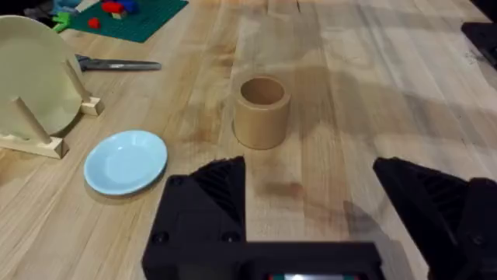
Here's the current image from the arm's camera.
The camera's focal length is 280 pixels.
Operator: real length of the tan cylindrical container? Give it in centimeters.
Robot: 7.8
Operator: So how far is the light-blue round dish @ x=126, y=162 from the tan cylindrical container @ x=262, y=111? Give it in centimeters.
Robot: 14.6
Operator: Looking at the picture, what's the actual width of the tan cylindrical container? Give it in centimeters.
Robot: 5.4
